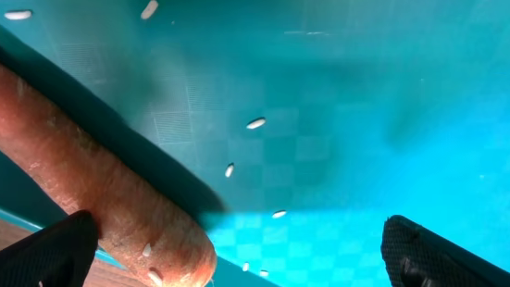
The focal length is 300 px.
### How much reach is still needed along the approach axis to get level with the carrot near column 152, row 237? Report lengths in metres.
Roughly 0.005 metres

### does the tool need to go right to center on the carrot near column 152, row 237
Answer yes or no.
No

